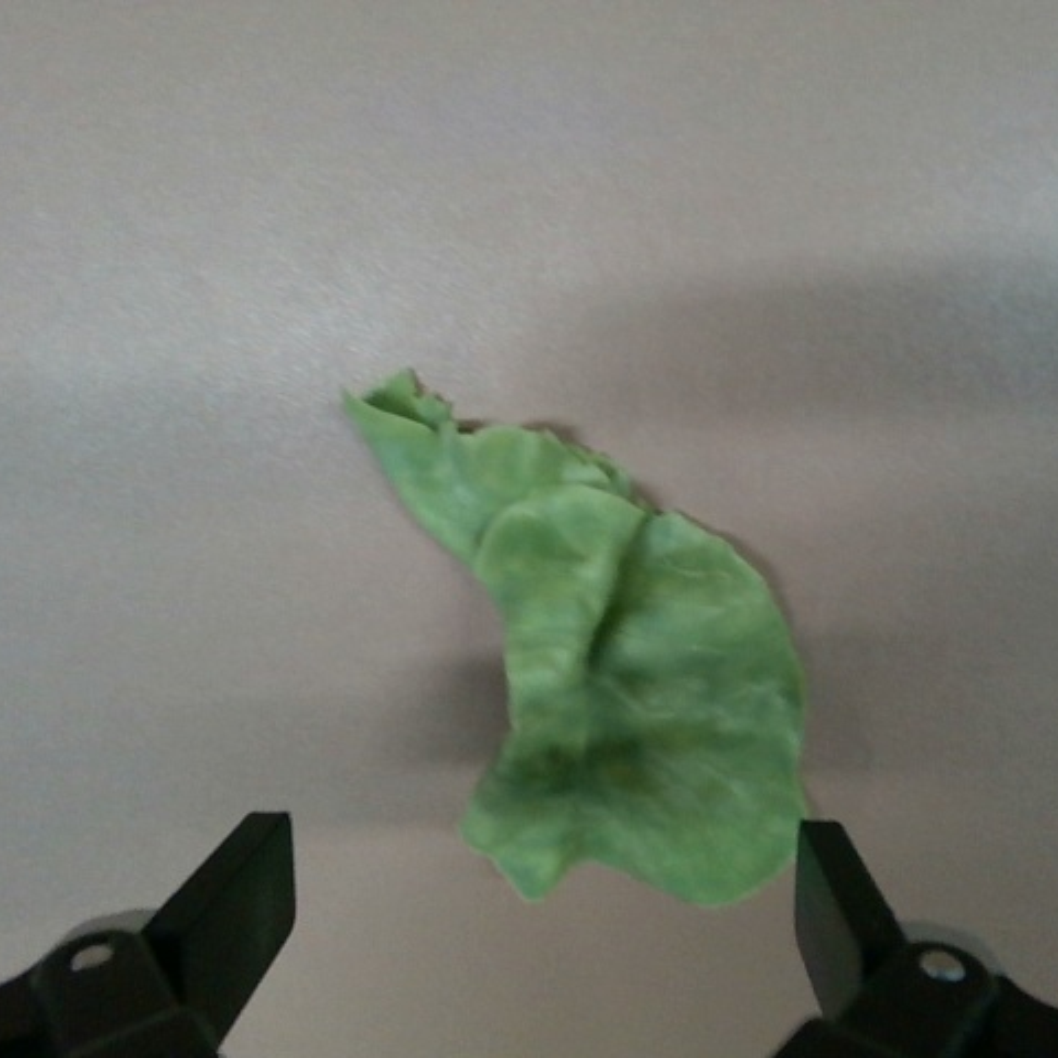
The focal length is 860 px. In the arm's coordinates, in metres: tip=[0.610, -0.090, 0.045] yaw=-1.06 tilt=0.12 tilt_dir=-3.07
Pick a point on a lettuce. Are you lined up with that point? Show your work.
Lettuce: at (627, 686)
Going straight down, the gripper lands at: (560, 790)
Offset right in the picture ≈ 0.015 m
Offset up in the picture ≈ 0.020 m
Picture right, in the arm's axes = (cos(yaw), sin(yaw)) = (cos(-1.06), sin(-1.06)) = (0.489, -0.872)
Picture up, in the arm's axes = (-sin(yaw), cos(yaw)) = (0.872, 0.489)
Move = offset right × picture right + offset up × picture up = 0.015 × (0.489, -0.872) + 0.020 × (0.872, 0.489) = (0.025, -0.003) m
Target = tip + move = (0.610, -0.090) + (0.025, -0.003) = (0.635, -0.093) m
Distance to move = √(0.025² + (-0.003)²) = 0.025 m
Lined up (within 0.02 m)? 0.025 ≥ 0.02, so no
